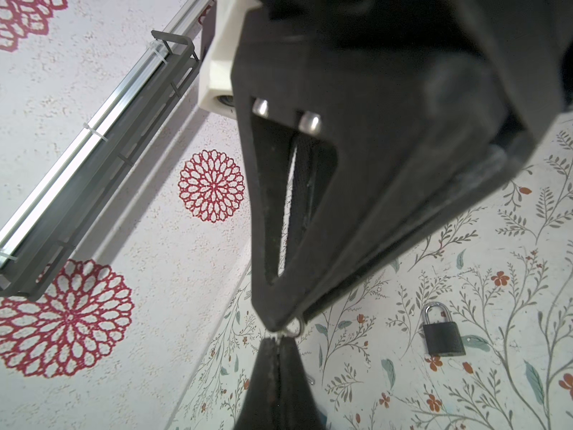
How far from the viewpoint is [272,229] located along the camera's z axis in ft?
0.26

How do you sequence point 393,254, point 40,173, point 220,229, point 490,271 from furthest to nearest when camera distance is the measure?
point 220,229, point 40,173, point 490,271, point 393,254

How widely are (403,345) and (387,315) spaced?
38mm

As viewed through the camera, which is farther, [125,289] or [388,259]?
[125,289]

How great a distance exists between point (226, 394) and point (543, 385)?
438mm

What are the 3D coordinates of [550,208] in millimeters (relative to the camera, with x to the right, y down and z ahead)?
(272, -6, 259)

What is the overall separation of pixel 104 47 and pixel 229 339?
0.60 meters

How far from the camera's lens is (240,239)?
25.60 inches

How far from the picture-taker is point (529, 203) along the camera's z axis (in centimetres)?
27.4

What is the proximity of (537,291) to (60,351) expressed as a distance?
0.72 meters

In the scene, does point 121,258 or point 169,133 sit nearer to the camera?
point 121,258

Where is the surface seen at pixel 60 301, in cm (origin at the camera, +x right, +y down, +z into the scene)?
(-43.0, 15.5, 44.3)

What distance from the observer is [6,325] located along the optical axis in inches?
15.79

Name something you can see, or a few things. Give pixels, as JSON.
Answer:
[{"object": "small metal ring", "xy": [294, 329]}]

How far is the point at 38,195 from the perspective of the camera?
0.39m

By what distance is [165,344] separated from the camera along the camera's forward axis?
551 mm

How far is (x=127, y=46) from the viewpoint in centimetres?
46.9

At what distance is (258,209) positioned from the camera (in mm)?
79
